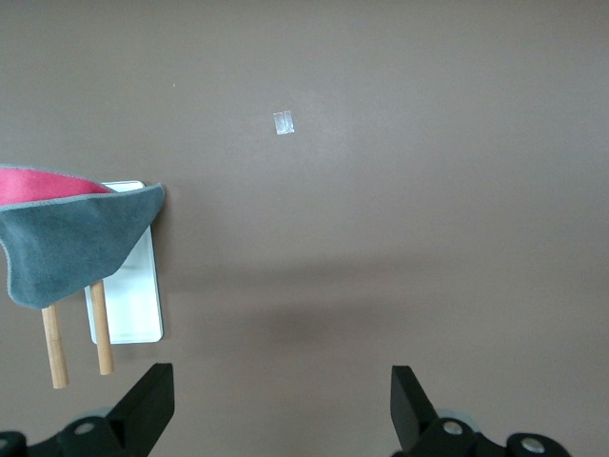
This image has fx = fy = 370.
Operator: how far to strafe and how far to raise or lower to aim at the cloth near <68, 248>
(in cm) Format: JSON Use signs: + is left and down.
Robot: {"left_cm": 23.9, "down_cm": -2.6}
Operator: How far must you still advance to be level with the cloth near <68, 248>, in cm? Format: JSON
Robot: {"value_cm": 21.8}
